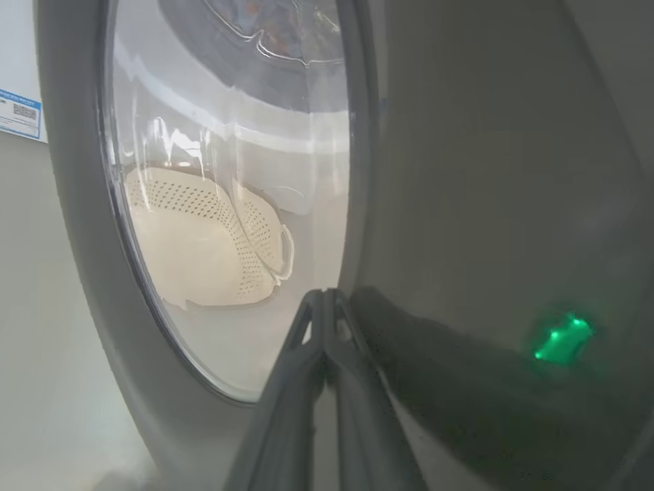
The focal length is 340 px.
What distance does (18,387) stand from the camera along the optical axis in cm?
44.2

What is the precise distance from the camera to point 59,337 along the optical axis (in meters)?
0.486

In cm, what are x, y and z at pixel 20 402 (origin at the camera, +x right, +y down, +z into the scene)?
(-41.6, 21.4, 43.9)

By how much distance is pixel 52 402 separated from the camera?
459 mm

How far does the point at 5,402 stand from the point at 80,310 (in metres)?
0.144

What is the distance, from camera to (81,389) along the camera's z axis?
0.484 meters

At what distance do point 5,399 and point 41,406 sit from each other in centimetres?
4.4

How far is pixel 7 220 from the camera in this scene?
0.485 metres

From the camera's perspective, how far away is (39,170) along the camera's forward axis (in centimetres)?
52.6

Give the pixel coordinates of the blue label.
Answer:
[9,110]

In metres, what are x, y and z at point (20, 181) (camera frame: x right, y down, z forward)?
(-0.481, -0.100, 0.507)

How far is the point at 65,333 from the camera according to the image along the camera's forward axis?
0.491 metres

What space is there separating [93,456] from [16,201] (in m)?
0.398

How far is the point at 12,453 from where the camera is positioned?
0.418 m
